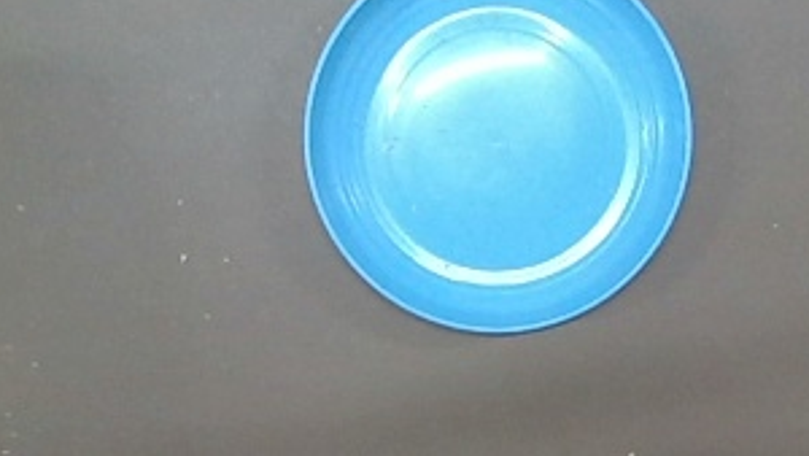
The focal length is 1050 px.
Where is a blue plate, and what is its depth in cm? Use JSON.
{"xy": [497, 149], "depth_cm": 55.5}
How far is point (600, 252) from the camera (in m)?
0.561
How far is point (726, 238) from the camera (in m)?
0.572
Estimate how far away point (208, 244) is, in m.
0.568
